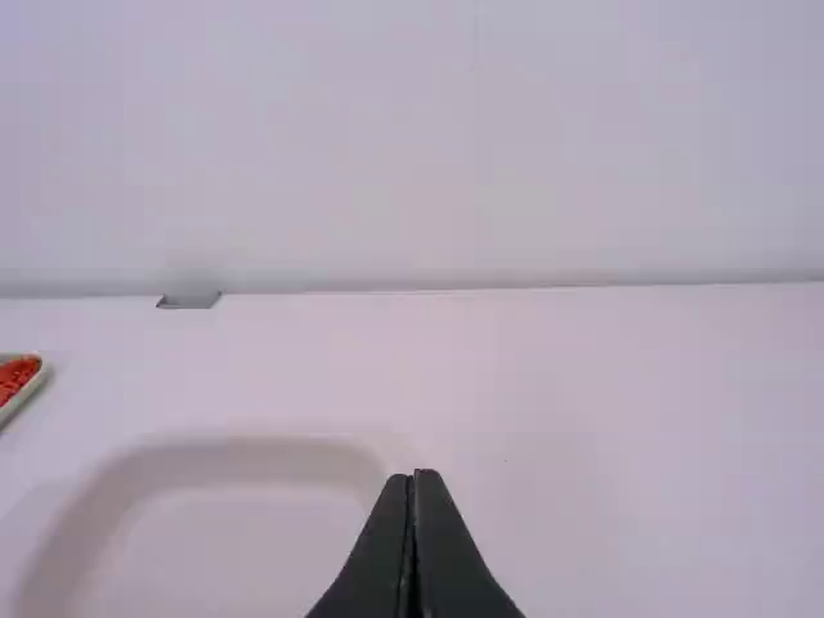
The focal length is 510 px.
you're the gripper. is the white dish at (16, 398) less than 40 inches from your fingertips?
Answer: yes
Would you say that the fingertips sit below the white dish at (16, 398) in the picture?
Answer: yes
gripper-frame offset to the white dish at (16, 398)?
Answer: left 12.8 inches, down 6.5 inches and forward 10.4 inches
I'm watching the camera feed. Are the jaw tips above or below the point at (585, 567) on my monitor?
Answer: above
